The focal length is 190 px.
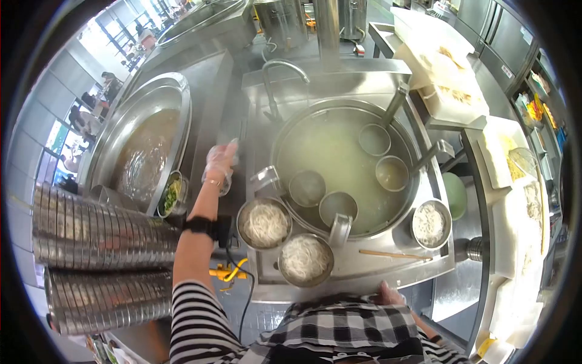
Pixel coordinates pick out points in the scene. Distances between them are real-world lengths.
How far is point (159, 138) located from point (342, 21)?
7.677 ft

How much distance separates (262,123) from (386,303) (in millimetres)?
756

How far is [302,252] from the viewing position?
50.4 centimetres

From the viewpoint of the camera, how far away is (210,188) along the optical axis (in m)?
0.38

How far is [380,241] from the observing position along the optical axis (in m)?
0.52

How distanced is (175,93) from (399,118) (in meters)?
1.27

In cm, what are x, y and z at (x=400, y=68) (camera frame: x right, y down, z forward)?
(42.4, -44.5, 53.2)

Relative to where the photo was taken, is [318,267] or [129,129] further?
[129,129]

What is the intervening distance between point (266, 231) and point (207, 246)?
0.23 m

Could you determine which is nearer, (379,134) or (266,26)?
(379,134)

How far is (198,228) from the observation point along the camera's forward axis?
32.4cm

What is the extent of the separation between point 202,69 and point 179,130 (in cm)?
51.9

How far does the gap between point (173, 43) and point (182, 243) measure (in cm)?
216.8

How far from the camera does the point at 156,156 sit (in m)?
0.86

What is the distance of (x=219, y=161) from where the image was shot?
1.362ft

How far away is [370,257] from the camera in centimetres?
51.3

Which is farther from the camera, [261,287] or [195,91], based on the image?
[195,91]

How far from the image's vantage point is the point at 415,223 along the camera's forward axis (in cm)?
48.3

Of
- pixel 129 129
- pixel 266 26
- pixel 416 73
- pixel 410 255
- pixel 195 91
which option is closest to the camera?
pixel 410 255

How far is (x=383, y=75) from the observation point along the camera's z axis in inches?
24.48

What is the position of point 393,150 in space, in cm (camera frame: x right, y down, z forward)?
(39.1, -12.3, 62.8)

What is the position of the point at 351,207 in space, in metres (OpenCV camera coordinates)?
(0.204, 0.082, 0.601)

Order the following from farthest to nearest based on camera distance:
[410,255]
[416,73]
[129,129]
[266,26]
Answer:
[266,26]
[129,129]
[416,73]
[410,255]
